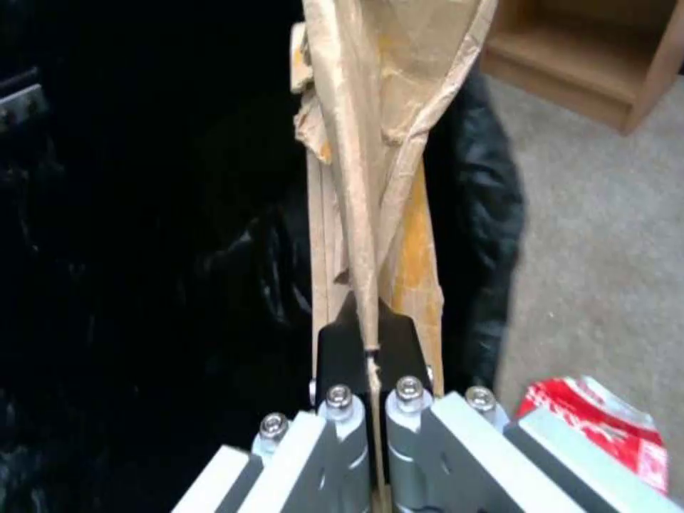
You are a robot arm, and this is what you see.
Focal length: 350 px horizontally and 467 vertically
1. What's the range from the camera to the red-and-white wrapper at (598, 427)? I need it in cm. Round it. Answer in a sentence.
The red-and-white wrapper at (598, 427) appears at a camera distance of 44 centimetres.
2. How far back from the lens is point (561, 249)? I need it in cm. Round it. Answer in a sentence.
The camera is separated from point (561, 249) by 64 centimetres.
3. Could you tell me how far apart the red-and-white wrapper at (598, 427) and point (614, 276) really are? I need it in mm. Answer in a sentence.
The real-world distance between the red-and-white wrapper at (598, 427) and point (614, 276) is approximately 258 millimetres.
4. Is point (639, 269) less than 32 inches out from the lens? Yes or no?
yes
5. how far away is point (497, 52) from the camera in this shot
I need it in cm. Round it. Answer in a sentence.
The depth of point (497, 52) is 98 centimetres.
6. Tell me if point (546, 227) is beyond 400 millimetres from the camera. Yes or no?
yes
